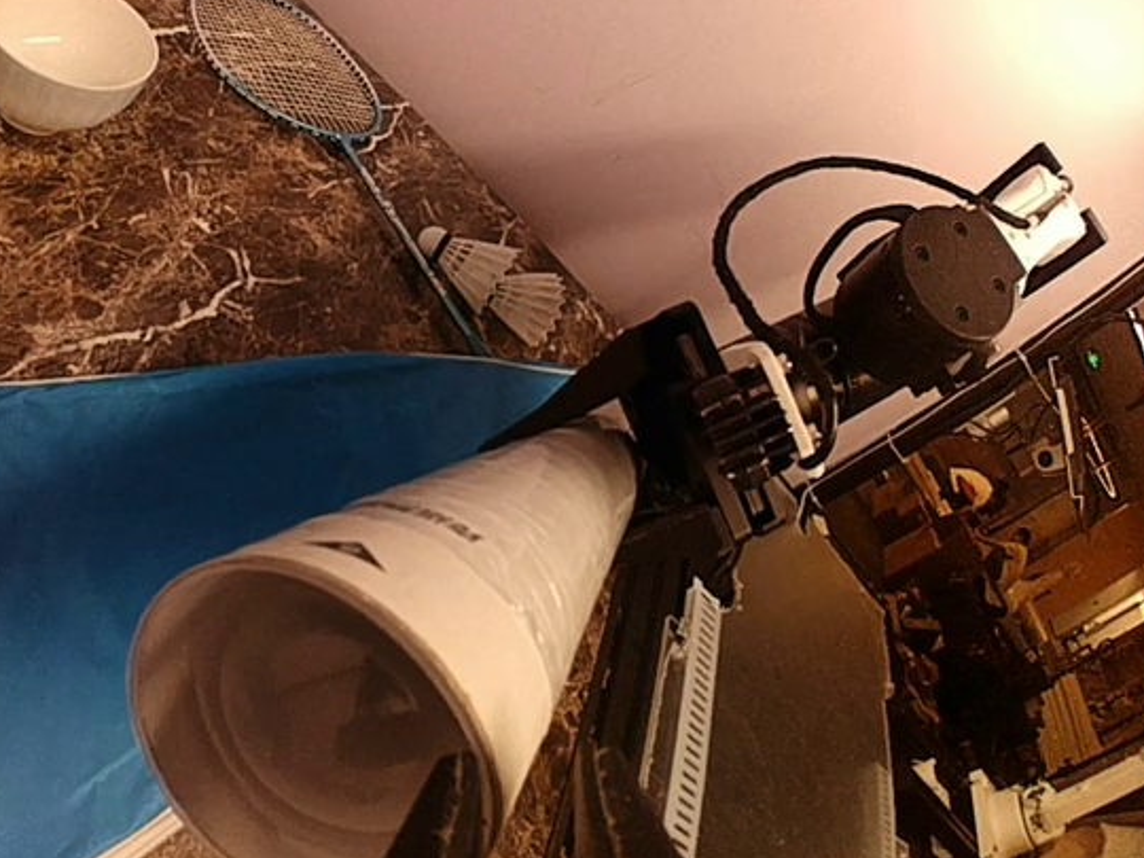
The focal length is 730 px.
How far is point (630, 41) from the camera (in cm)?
71.8
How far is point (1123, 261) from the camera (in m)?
0.650
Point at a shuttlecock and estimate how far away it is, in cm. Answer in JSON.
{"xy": [473, 263], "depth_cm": 57.0}
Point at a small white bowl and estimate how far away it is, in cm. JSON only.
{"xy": [62, 51], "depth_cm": 35.4}
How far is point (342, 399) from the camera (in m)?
0.372
